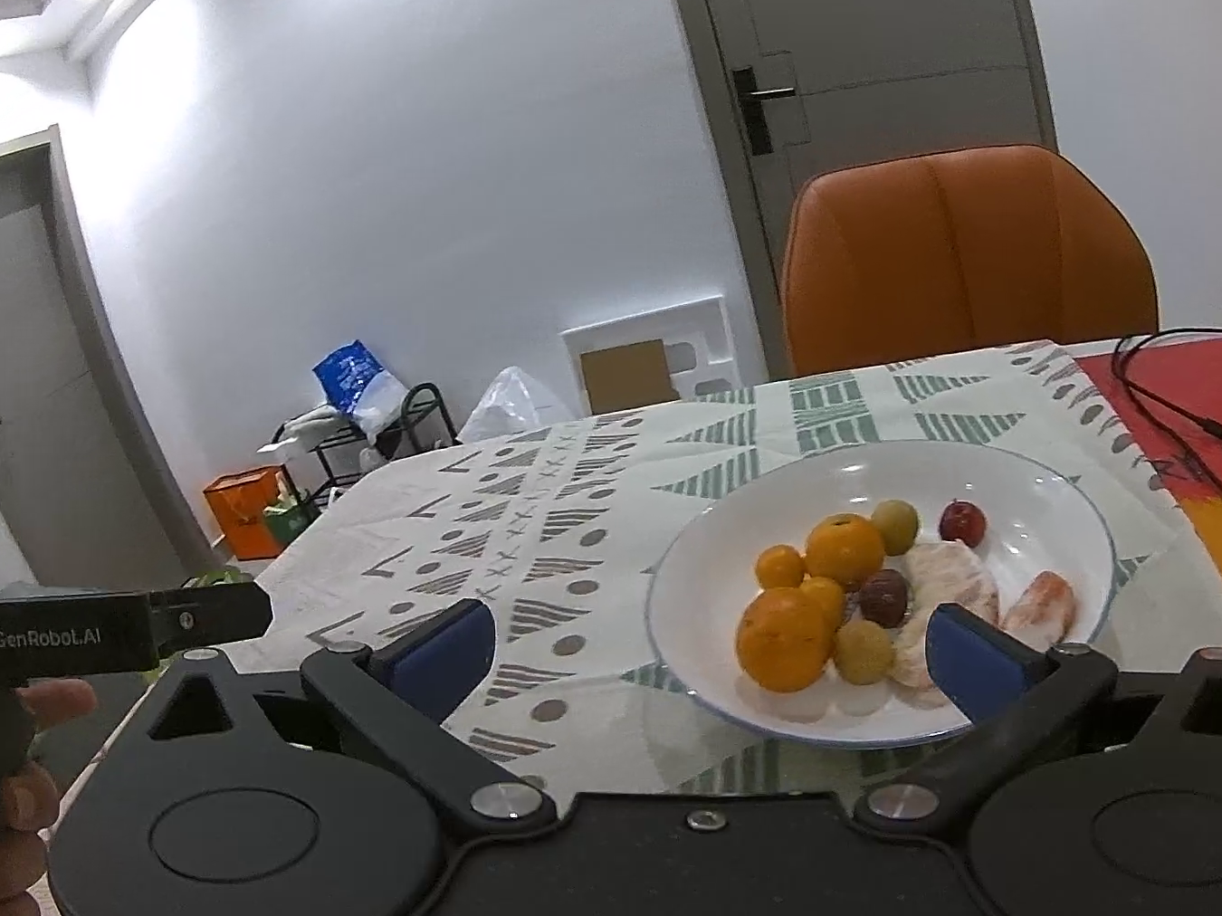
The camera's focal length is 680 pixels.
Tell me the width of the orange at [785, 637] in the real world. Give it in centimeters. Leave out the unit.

4.1

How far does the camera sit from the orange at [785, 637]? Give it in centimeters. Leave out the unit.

26.0

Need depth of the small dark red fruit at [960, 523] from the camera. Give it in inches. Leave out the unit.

12.4

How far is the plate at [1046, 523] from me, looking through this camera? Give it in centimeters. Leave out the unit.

28.9

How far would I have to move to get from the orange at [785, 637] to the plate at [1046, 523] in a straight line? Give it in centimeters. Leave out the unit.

13.8

